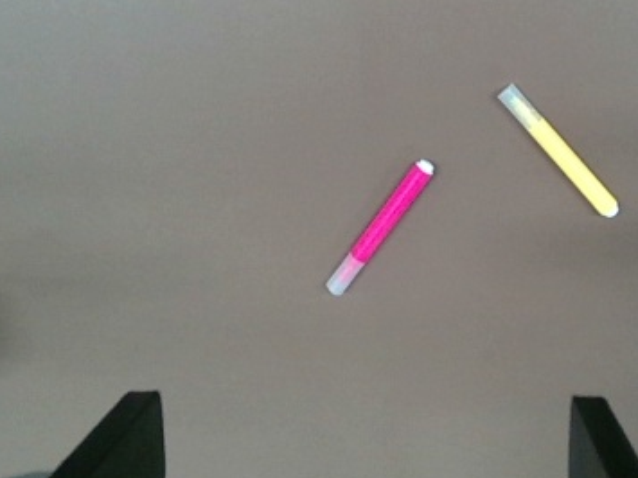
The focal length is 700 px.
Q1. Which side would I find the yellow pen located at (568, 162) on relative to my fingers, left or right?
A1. For the yellow pen located at (568, 162), it's right.

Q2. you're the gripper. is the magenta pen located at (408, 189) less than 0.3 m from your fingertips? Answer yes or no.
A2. No.

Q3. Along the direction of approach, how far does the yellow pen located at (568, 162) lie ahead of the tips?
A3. Around 380 mm forward.

